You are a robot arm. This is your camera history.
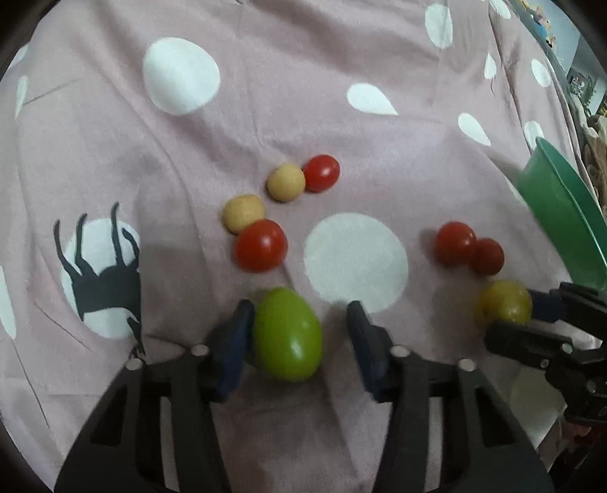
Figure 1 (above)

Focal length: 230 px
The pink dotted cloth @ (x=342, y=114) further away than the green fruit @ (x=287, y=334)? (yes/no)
yes

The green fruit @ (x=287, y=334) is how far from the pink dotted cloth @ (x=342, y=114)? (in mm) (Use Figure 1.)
roughly 183 mm

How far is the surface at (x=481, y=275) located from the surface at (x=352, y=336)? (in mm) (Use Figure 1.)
~118 mm

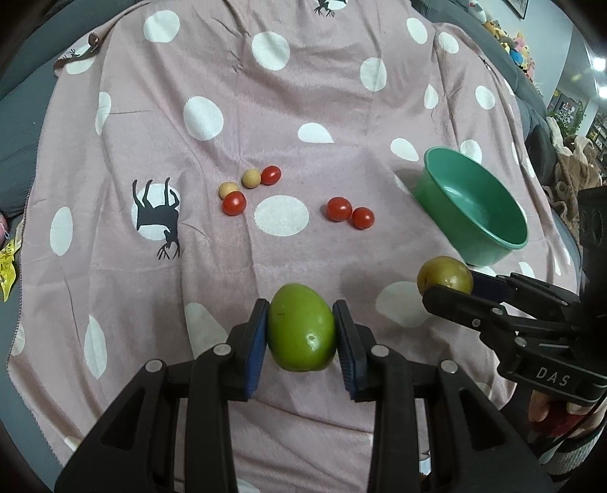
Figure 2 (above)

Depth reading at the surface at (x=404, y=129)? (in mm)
It's 440 mm away.

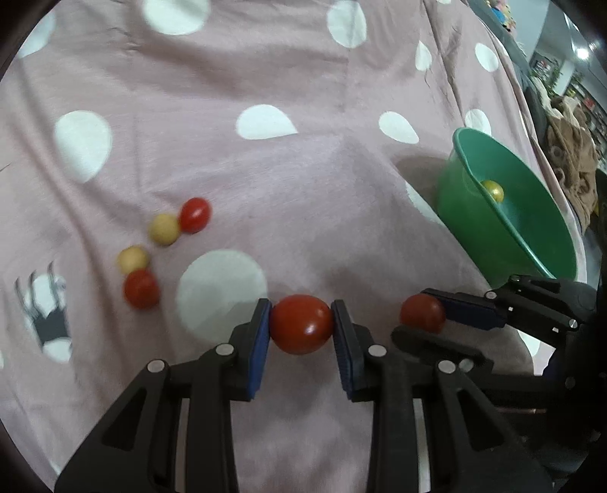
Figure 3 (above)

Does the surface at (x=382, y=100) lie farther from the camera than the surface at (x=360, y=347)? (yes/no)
yes

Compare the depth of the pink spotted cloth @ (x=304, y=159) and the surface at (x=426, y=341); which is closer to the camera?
The surface at (x=426, y=341) is the nearer one.

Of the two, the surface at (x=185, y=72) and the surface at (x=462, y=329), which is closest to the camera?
The closer one is the surface at (x=462, y=329).

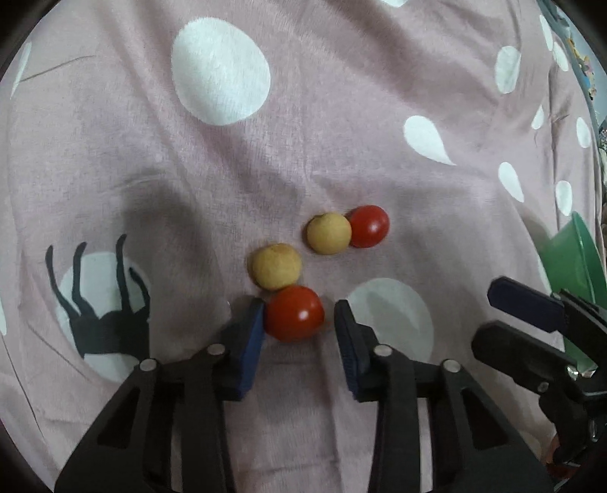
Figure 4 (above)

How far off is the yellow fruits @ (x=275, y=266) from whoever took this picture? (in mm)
117 mm.

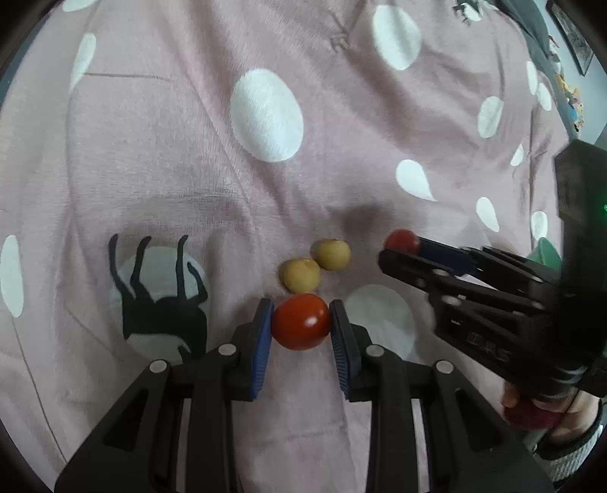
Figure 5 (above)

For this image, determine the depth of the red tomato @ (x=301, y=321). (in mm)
Roughly 104 mm.

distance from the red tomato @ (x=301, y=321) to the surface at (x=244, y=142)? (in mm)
Just about 123 mm.

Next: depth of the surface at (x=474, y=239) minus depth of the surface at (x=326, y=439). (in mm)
Close to 110 mm.

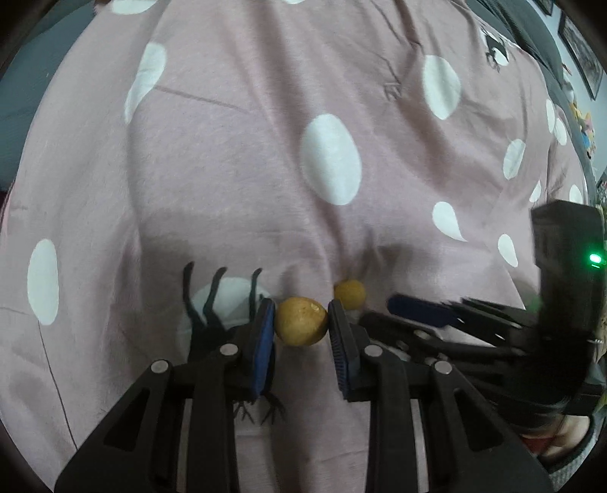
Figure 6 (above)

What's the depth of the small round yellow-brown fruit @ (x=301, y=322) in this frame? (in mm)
I'd estimate 104 mm.

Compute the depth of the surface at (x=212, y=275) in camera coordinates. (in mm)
Depth: 127 mm.

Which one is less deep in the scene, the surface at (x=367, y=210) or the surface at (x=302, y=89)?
The surface at (x=302, y=89) is nearer the lens.

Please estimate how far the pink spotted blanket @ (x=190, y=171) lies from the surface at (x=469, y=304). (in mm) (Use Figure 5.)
Close to 164 mm.

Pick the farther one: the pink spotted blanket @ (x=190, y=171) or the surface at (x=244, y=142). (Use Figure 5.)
Probably the surface at (x=244, y=142).

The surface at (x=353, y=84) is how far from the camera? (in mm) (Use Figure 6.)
Maybe 173 mm.

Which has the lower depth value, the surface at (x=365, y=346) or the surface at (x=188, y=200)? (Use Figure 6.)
The surface at (x=365, y=346) is in front.

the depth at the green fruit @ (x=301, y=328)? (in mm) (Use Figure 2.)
Depth: 93 mm.

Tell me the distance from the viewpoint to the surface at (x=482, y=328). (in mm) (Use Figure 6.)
Approximately 122 mm.

